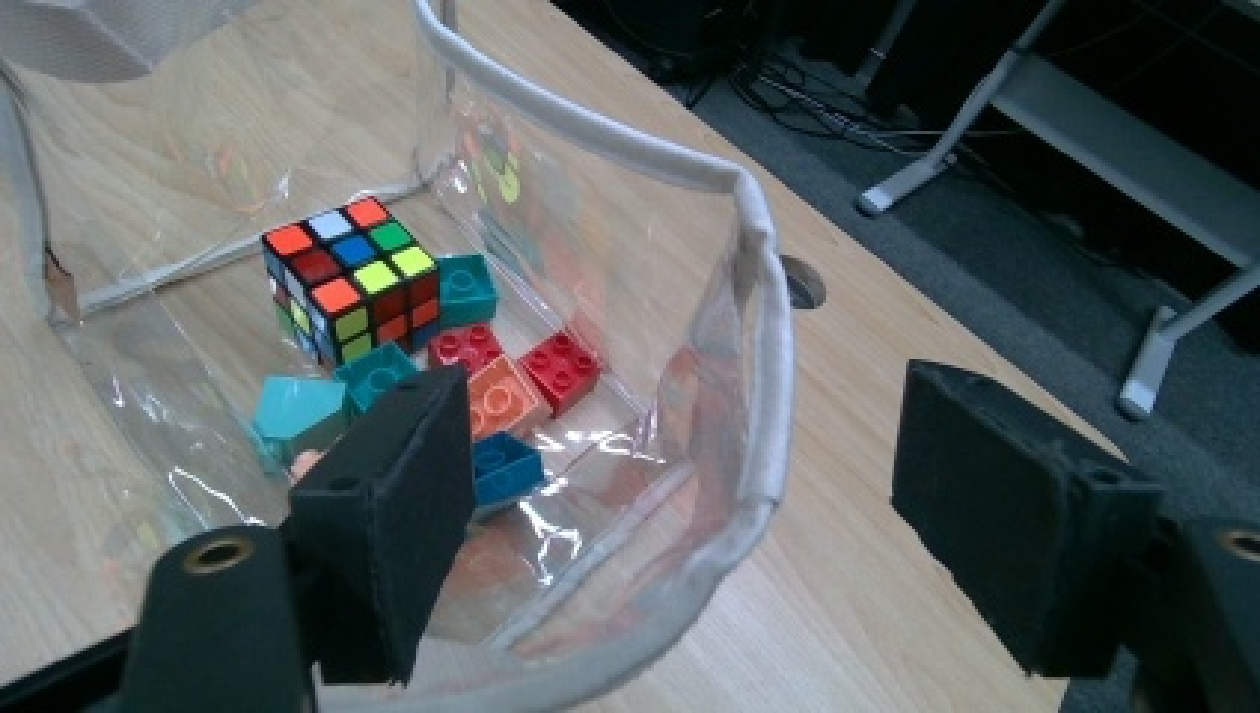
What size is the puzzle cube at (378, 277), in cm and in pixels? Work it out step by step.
Physical size ≈ 7.9 cm
Endpoints: (278, 310), (433, 259)
Size in the image = √((433 − 278)² + (310 − 259)²) = 163 px
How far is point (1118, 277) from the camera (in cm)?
183.9
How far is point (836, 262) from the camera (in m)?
0.472
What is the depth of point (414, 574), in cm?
7.4
